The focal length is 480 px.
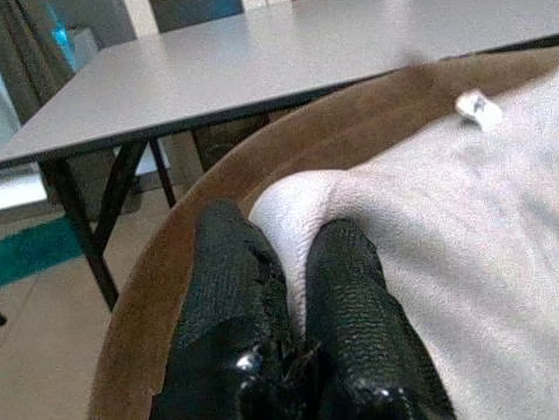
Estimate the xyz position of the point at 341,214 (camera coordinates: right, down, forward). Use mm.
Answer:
(11, 1, 87)

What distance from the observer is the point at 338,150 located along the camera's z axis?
0.502 meters

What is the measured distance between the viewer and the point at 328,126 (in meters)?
0.521

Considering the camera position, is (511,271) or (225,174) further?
(225,174)

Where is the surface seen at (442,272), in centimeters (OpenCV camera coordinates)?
(3.3, 1.3, 10.1)

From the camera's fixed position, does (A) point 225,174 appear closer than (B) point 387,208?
No

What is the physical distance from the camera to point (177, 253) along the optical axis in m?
0.449

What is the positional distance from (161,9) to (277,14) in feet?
0.999

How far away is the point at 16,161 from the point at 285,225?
0.679 meters

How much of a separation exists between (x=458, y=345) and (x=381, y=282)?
0.040 m

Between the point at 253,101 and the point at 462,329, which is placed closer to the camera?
the point at 462,329

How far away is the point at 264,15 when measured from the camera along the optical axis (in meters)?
1.019

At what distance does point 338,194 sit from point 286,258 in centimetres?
1.7

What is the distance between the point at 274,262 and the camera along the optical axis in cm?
7.5

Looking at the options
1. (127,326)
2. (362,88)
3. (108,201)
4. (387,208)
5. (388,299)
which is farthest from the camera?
(108,201)

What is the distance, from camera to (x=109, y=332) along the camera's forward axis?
428 mm

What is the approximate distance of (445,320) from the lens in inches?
3.94

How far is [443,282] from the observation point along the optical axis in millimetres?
101

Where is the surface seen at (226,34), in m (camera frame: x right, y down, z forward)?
(-0.108, -0.357, 0.948)

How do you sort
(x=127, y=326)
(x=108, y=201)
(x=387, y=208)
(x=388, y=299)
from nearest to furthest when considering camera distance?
(x=388, y=299)
(x=387, y=208)
(x=127, y=326)
(x=108, y=201)

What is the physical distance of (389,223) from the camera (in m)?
0.095

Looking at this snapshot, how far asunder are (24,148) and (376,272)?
71.0 centimetres

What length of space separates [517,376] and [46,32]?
5.013ft
